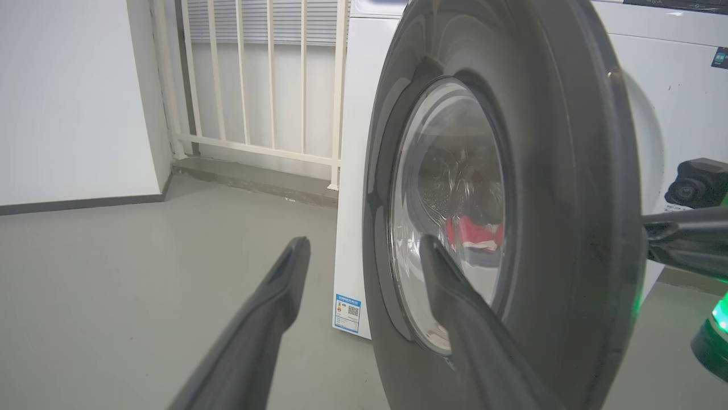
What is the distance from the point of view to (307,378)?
60.1 centimetres

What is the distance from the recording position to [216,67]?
54.06 inches

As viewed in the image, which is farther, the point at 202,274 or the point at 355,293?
the point at 202,274

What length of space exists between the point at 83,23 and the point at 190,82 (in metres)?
0.474

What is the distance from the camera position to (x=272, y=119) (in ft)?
4.548

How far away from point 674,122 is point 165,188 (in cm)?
188.8

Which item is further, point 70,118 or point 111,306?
point 70,118

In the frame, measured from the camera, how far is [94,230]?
107.2cm

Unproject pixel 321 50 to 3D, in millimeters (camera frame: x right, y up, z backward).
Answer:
(-188, 652, -1197)

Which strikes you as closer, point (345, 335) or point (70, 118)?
point (345, 335)

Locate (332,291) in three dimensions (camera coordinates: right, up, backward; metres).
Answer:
(-0.099, -0.283, -0.858)

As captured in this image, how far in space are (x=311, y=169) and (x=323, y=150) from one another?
17.5 cm

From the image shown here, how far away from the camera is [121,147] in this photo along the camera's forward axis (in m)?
1.252

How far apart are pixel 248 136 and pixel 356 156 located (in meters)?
1.154

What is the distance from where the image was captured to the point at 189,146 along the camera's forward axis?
1663 millimetres

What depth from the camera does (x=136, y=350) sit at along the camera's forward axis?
618 millimetres

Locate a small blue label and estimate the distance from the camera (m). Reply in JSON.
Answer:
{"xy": [347, 312], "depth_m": 0.675}

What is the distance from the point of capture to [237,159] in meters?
1.648
